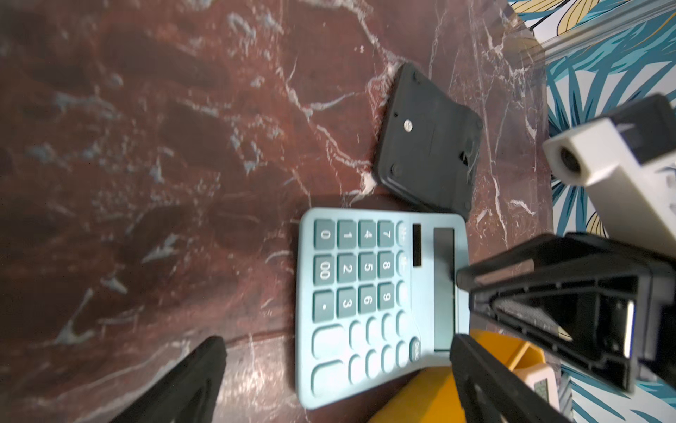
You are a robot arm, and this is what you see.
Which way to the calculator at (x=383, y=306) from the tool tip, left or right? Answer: Right
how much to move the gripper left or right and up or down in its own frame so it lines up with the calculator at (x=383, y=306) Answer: Right: 0.035 m / down: 0.051 m
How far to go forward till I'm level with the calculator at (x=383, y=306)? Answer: 0.065 m
